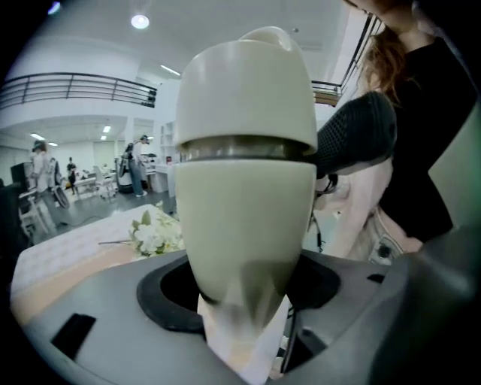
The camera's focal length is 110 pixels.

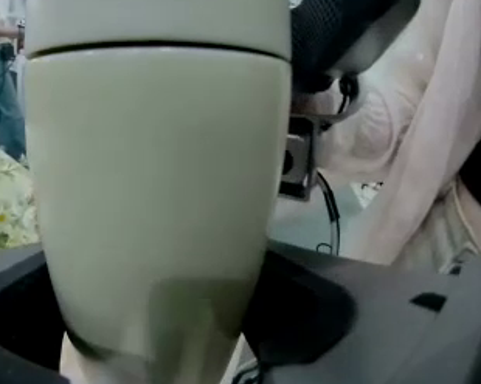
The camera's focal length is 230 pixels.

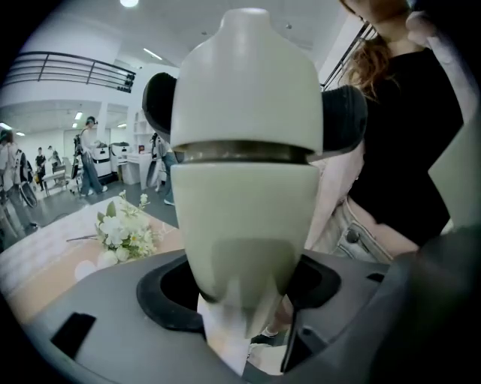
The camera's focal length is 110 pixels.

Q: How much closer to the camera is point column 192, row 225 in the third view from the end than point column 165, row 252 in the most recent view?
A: 0.132 m
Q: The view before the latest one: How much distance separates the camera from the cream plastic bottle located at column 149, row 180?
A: 0.088 m
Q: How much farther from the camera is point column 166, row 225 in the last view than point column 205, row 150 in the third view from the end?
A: 0.221 m
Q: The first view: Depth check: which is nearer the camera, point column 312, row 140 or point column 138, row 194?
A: point column 312, row 140
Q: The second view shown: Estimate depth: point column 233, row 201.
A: 0.107 m
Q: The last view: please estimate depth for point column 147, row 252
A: 0.199 m
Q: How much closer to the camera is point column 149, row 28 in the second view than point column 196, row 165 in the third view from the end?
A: 0.025 m
